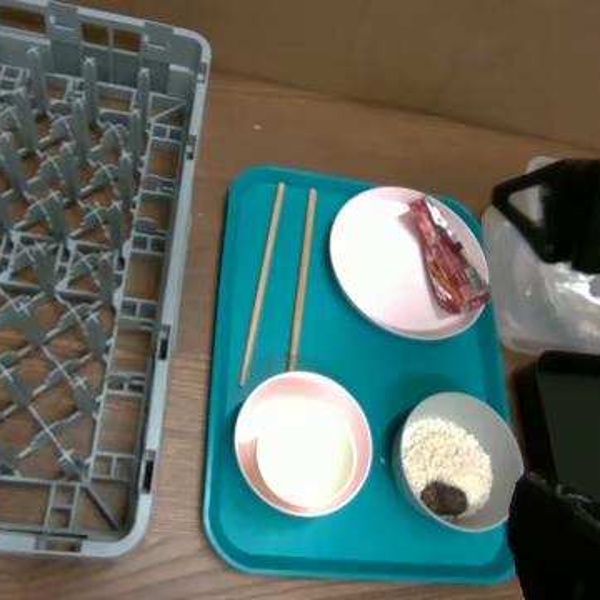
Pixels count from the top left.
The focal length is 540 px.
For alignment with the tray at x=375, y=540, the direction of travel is right.
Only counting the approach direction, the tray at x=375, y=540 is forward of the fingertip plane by 26.8 centimetres.
